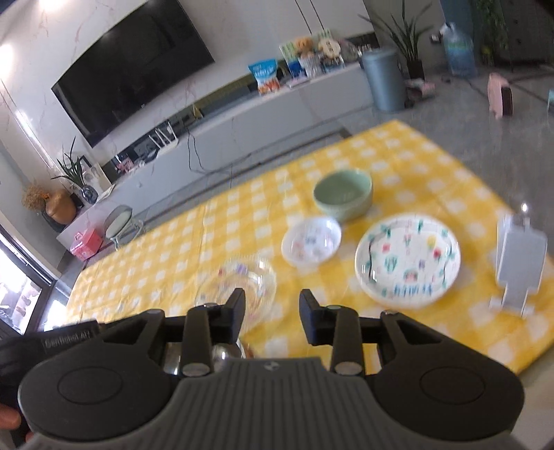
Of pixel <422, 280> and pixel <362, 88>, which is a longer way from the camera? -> Pixel <362, 88>
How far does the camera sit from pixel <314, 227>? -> 408 millimetres
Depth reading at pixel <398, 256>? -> 306 millimetres
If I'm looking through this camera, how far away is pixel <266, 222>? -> 475 millimetres
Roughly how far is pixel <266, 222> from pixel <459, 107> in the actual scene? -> 1471 millimetres
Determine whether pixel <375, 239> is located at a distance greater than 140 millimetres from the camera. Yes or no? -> Yes
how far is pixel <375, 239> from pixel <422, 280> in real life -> 91 millimetres
